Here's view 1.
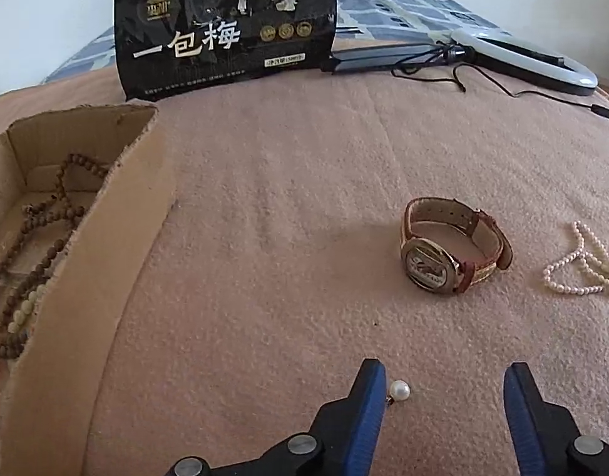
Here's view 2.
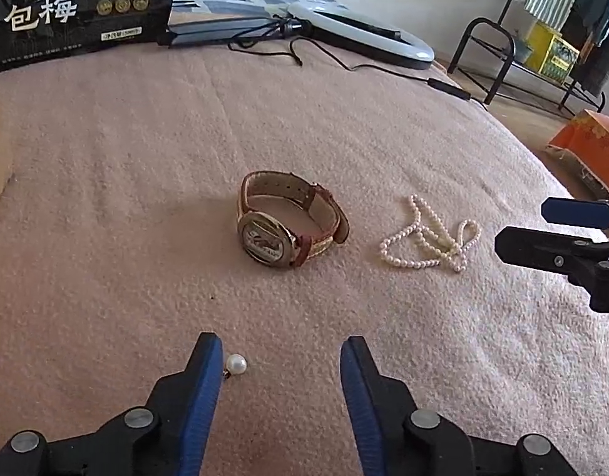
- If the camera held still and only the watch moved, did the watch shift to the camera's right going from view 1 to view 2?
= no
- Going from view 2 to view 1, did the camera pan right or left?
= left
